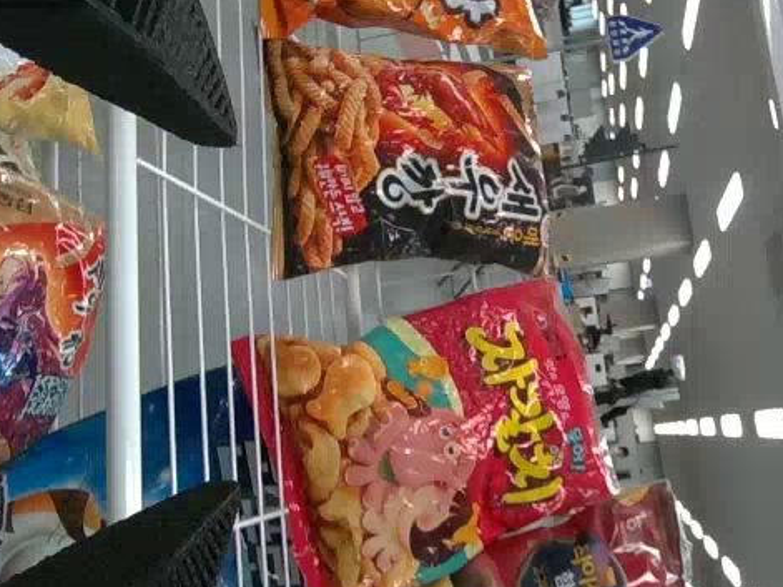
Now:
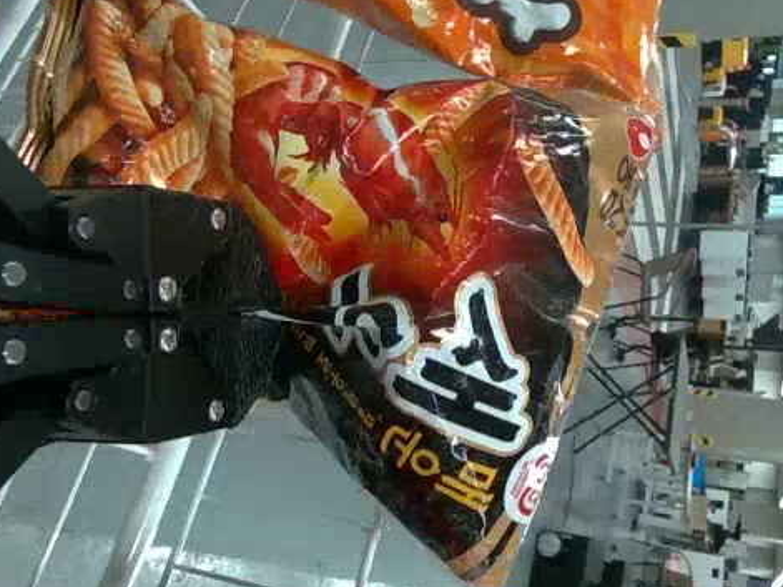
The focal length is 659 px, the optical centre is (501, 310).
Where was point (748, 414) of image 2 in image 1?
[596, 224]
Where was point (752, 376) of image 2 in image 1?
[591, 189]
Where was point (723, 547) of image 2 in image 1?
[600, 345]
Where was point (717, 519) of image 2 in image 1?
[590, 322]
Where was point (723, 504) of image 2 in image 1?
[592, 309]
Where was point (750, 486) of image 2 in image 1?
[611, 289]
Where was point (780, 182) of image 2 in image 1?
out of view
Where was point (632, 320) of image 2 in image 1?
hidden
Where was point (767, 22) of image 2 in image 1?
out of view
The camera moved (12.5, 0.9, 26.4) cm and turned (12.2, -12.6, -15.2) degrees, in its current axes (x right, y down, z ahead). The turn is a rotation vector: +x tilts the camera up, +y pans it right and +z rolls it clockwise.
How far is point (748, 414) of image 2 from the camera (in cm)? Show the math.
Same point in image 1: (596, 224)
Lens distortion: small
With the camera's turn undone = (596, 224) rotated by (-12.2, 12.6, 15.2) degrees = (752, 413)
Parallax in x = 752 − 748 = 4 px, too small to triangulate
Estimated depth ≈ 573.5 cm
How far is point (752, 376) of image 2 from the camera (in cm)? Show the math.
Same point in image 1: (591, 189)
Lens distortion: small
With the camera's turn undone = (591, 189) rotated by (-12.2, 12.6, 15.2) degrees = (754, 376)
Parallax in x = 754 − 752 = 2 px, too small to triangulate
Estimated depth ≈ 608.2 cm
